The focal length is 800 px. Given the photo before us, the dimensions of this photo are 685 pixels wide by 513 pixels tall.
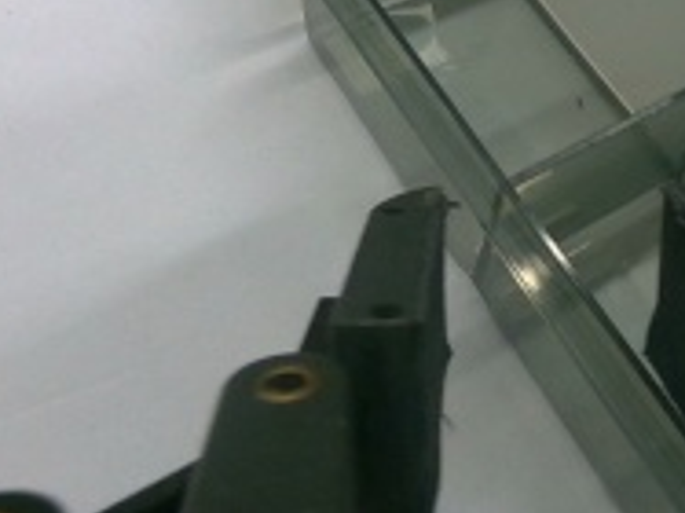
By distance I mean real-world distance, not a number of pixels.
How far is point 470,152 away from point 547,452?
60 mm

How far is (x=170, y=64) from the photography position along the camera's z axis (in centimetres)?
15.9

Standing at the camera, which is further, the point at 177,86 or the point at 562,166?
the point at 177,86

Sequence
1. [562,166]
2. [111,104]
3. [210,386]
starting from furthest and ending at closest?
[111,104] > [210,386] > [562,166]

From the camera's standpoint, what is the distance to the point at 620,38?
140mm

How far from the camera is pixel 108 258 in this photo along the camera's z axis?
0.144m

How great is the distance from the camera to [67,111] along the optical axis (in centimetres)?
15.6

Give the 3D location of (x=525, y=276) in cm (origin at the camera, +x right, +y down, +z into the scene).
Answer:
(2.1, 0.2, 8.9)

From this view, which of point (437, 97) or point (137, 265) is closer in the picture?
point (437, 97)

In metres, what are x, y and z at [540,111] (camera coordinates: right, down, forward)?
(0.039, -0.029, 0.152)

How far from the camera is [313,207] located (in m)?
0.146

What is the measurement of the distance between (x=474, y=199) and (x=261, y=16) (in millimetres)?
87

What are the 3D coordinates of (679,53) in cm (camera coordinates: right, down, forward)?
(5.8, -3.5, 12.7)

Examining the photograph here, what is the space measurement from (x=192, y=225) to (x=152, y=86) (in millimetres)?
31

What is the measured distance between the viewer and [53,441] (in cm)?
13.3

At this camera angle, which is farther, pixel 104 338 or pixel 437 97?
pixel 104 338

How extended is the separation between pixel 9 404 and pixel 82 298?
0.019 meters

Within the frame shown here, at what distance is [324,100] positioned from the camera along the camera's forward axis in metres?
0.155

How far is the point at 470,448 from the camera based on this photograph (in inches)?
5.07

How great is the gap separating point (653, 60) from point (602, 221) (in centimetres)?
3.1

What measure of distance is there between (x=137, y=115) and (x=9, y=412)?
0.055 metres

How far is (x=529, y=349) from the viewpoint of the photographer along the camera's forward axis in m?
0.130

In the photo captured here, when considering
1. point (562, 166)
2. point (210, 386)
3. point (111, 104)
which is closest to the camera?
point (562, 166)
